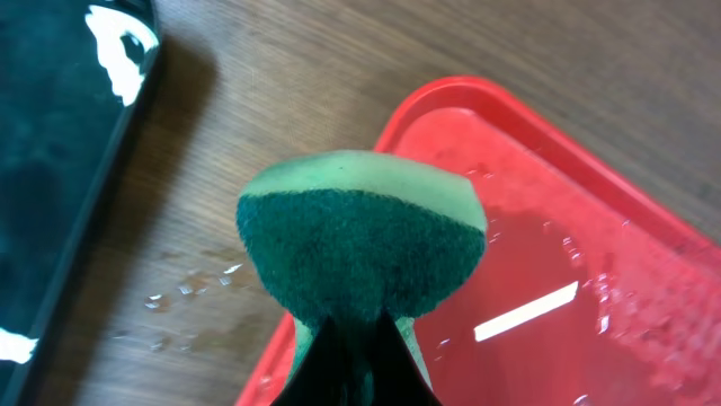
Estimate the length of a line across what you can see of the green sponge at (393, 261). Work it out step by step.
Physical size ≈ 5.6 cm
Edge pixels: (250, 254), (475, 266)
Size in pixels = sqrt((475 - 250)^2 + (266 - 254)^2) = 225 px
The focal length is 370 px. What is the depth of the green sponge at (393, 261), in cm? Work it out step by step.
Depth = focal length * physical size / size in pixels = 370 * 5.6 / 225 = 9.2 cm
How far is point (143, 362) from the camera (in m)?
0.19
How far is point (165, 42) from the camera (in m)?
0.18
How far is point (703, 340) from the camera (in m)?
0.27
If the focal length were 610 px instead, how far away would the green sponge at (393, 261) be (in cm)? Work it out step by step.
Depth = focal length * physical size / size in pixels = 610 * 5.6 / 225 = 15.2 cm
